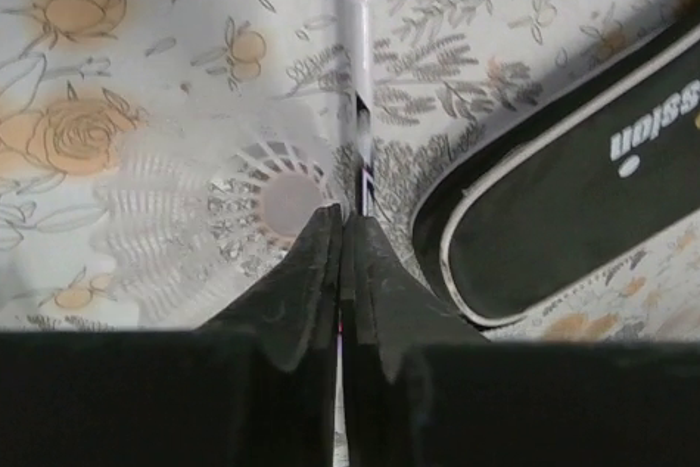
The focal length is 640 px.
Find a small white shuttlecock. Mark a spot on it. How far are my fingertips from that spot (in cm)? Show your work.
Where the fingertips would meet: pixel (348, 229), depth ≈ 14.9 cm
Small white shuttlecock: pixel (214, 195), depth ≈ 20.9 cm
Ahead = object depth − fingertip depth = 20.9 − 14.9 = 6.0 cm
Right of the fingertips ≈ -4.5 cm
Down from the fingertips ≈ -0.4 cm
Straight-line distance = √(ahead² + right² + down²) = √(6.0² + (-4.5)² + (-0.4)²) = 7.5 cm
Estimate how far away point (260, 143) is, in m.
0.203
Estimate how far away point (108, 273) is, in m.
0.210
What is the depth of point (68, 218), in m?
0.190
